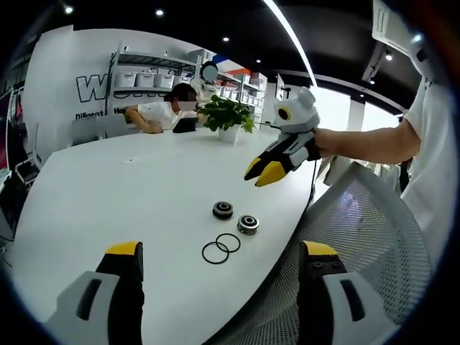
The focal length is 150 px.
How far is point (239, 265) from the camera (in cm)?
20.7
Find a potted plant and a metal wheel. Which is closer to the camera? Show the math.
Potted plant: at (228, 116), depth ≈ 89.5 cm
Metal wheel: at (248, 223), depth ≈ 27.5 cm
Compare the depths: 27.5 < 89.5
Closer: metal wheel
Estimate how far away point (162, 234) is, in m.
0.241
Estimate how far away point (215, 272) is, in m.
0.192
